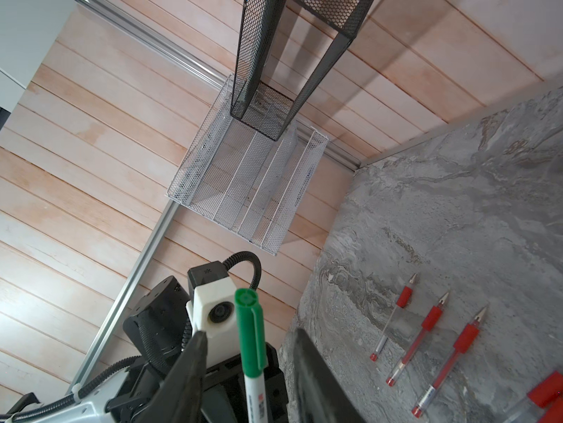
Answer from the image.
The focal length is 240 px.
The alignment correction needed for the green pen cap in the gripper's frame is 0.1cm to the right and 1.4cm down.
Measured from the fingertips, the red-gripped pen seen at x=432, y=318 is 31.5cm away.
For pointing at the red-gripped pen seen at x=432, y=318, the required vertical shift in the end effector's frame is down.
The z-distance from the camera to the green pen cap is 10.0cm.
